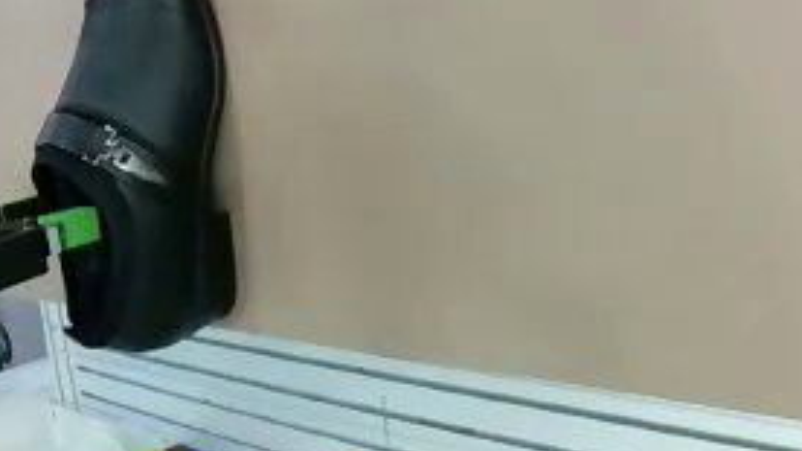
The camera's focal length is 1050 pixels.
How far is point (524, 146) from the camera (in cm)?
46.4
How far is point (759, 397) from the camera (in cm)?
40.9
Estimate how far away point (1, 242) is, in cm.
57.9
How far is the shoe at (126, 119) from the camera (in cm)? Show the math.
True size ~ 10.2 cm
Endpoints: (48, 123), (219, 115)
Size in pixels = sqrt((219 - 48)**2 + (123 - 115)**2) = 171 px
Depth = focal length * true size / size in pixels = 1050 * 10.2 / 171 = 62.6 cm
